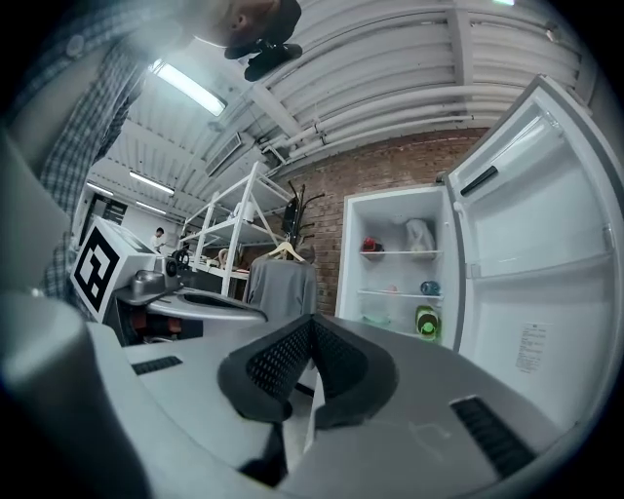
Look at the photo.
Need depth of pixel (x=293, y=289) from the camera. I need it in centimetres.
84.1cm
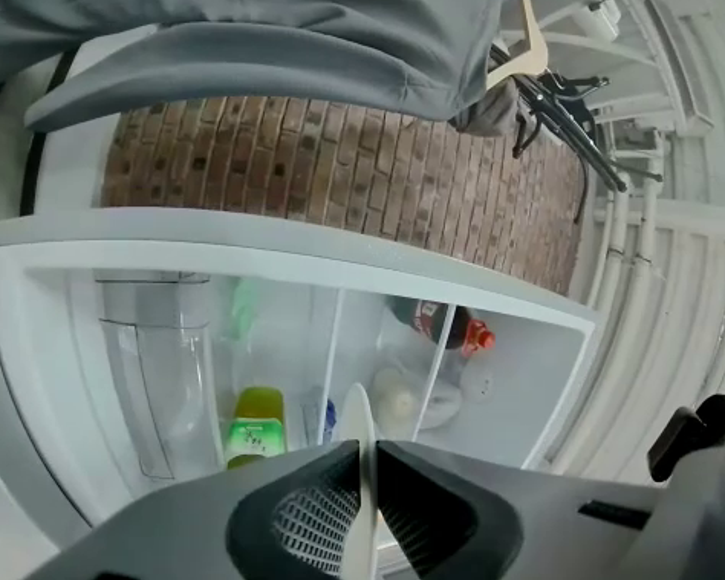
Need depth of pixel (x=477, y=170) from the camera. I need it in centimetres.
82.6cm
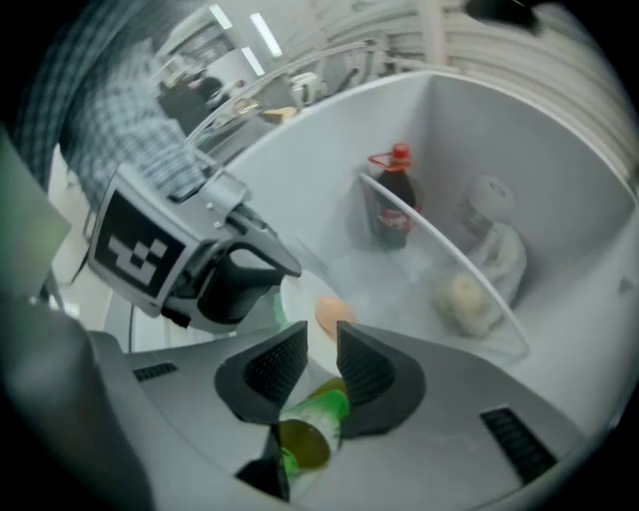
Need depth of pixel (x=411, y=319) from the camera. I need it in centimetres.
36.1cm
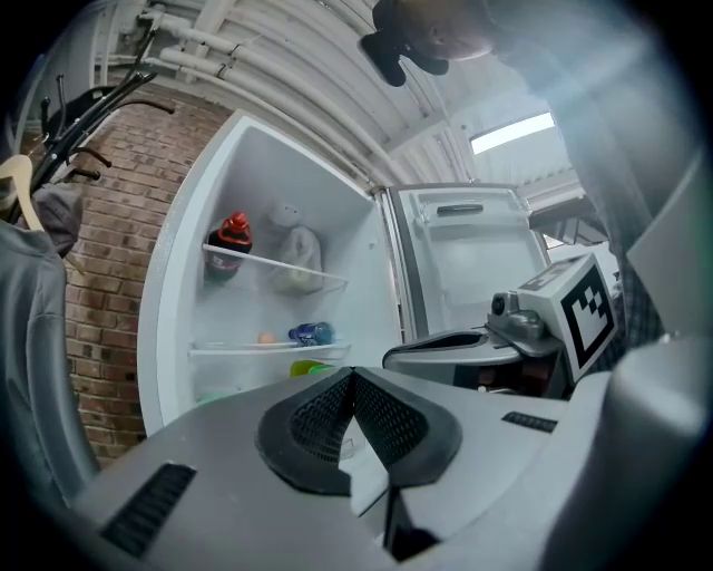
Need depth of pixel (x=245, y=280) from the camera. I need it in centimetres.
55.1cm
